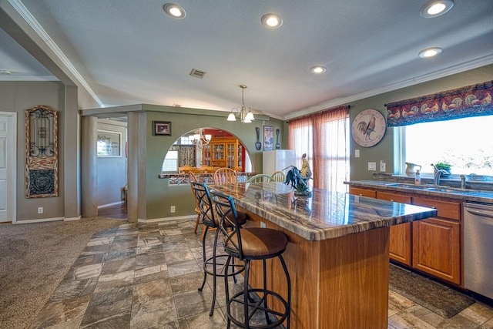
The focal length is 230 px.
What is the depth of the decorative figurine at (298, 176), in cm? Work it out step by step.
Endpoints: (303, 153), (303, 195)
Physical span ≈ 35.8 cm
Span in pixels = 195 - 153 = 42 px
Depth = focal length · physical span / span in pixels = 230 · 35.8 / 42 = 196.0 cm
